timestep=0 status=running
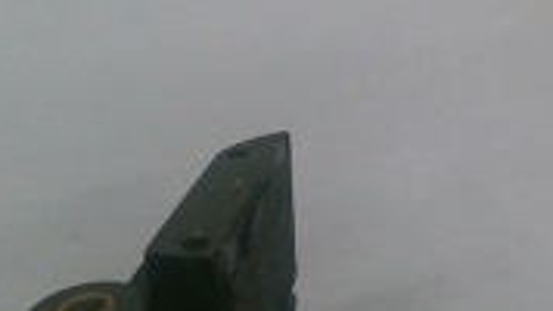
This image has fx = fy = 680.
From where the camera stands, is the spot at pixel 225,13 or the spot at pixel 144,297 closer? The spot at pixel 144,297.
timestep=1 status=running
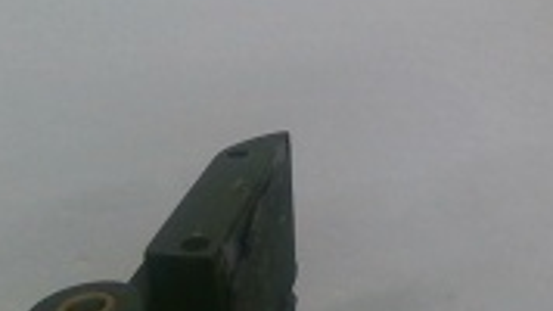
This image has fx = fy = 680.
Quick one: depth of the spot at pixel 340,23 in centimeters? Around 18.1 centimetres.
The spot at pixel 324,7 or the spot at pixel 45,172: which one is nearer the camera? The spot at pixel 45,172.
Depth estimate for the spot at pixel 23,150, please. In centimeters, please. Around 15.3 centimetres.
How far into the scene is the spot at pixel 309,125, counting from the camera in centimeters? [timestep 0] Around 16.0 centimetres.
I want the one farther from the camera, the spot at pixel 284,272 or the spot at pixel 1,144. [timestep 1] The spot at pixel 1,144.
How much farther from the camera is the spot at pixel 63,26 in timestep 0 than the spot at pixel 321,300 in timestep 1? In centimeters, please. 3.9 centimetres.
